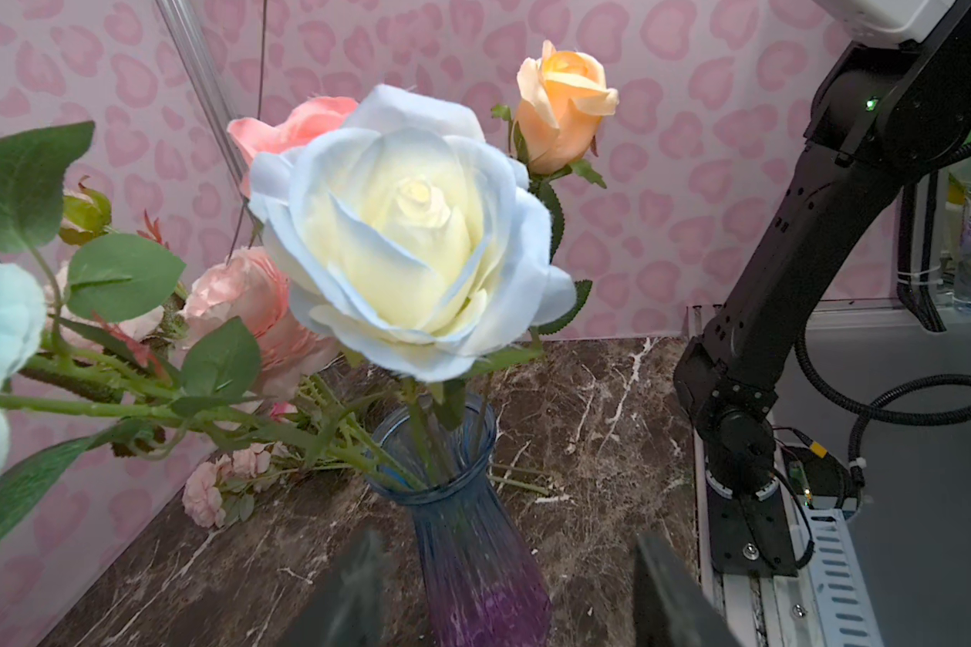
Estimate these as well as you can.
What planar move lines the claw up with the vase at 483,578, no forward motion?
Left 1.6 cm; down 29.4 cm.
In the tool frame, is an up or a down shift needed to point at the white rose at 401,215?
Up.
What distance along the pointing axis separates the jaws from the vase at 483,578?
Approximately 19.1 cm.
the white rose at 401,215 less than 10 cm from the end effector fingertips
Yes.
